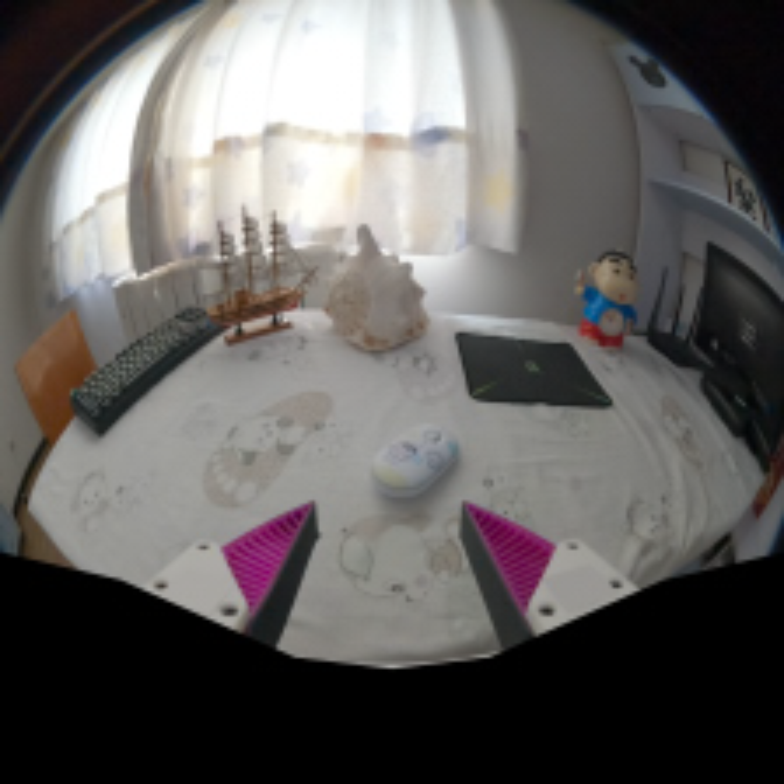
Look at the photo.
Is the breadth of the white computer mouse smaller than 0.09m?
yes
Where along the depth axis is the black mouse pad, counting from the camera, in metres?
approximately 0.460m
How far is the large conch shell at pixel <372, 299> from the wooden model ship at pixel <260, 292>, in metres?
approximately 0.208m
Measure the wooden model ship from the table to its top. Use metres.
approximately 0.186m
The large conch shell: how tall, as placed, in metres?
approximately 0.133m
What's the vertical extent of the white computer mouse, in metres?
approximately 0.023m
